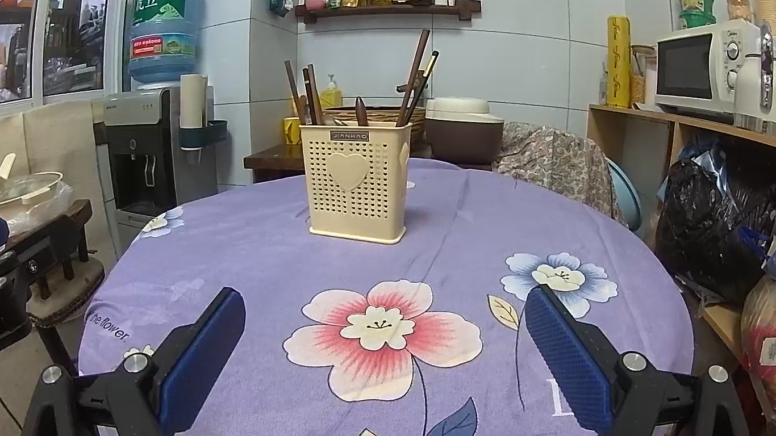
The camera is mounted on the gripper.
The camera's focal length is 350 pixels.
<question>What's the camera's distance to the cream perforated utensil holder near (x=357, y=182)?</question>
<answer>approximately 17.7 inches</answer>
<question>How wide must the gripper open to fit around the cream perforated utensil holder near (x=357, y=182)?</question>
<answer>approximately 5.4 inches</answer>
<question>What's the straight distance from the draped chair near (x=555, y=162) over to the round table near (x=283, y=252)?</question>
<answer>approximately 32.2 inches</answer>
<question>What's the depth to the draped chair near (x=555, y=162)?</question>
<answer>approximately 36.7 inches</answer>
